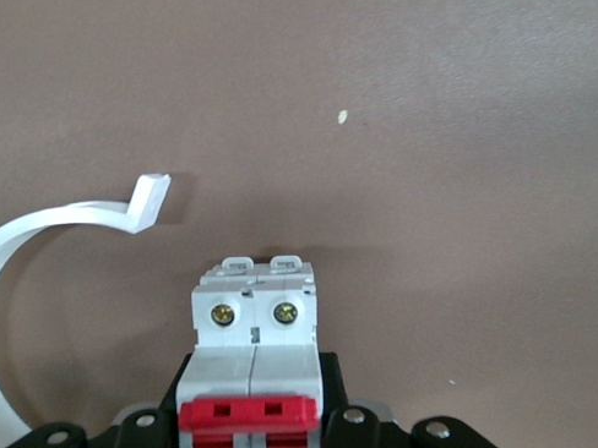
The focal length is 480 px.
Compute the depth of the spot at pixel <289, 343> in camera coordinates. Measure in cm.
Somewhere near 14.1 centimeters.
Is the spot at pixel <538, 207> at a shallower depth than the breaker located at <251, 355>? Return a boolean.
False
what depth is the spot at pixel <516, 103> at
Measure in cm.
It's 17.7 centimeters away.
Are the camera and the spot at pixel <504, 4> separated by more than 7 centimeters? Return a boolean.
True
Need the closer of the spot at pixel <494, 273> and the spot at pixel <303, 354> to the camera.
I'd say the spot at pixel <303, 354>.
